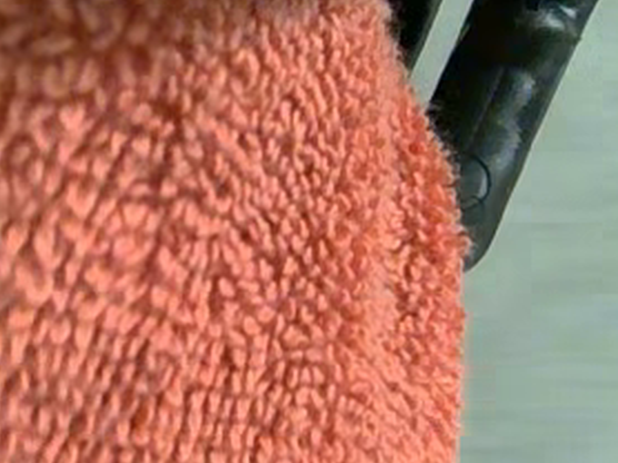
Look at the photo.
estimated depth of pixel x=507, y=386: 17.7 inches
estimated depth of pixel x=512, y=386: 17.7 inches
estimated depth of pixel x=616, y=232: 18.5 inches
